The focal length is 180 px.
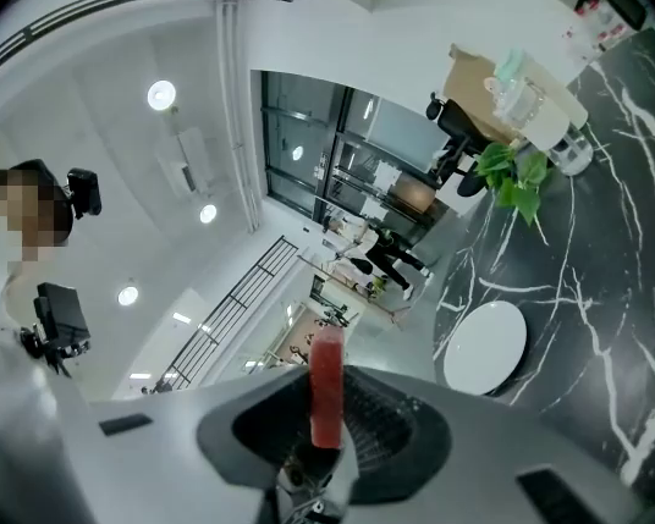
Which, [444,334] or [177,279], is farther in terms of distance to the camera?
[177,279]

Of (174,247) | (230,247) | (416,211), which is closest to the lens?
(416,211)

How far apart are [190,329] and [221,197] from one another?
4.786 meters

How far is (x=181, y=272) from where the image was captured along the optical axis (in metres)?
5.051

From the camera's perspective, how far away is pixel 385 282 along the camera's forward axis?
4758 millimetres

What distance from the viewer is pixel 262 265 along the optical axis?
5.742 m

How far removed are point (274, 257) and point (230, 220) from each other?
7.040 feet

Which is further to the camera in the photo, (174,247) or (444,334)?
(174,247)

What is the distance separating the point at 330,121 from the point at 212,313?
18.523ft

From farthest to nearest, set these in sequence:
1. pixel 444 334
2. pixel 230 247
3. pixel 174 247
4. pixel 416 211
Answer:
pixel 230 247 > pixel 174 247 > pixel 416 211 > pixel 444 334

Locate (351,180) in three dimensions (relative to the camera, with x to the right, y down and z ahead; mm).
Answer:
(526, -1816, 3936)

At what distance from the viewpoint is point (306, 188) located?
4.852m

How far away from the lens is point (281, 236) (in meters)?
6.393

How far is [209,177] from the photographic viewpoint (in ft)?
13.559

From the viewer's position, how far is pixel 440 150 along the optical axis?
238.3 centimetres

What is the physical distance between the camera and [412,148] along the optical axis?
2798 mm

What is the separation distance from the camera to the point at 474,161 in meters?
1.591

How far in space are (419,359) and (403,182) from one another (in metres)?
3.131

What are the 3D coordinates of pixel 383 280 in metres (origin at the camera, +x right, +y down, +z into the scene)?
(1.465, 0.474, 4.743)

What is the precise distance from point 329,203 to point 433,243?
8.756 ft

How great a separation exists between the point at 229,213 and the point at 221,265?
6.008ft

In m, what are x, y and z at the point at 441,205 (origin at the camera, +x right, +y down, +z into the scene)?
(2.228, -1.126, 3.258)
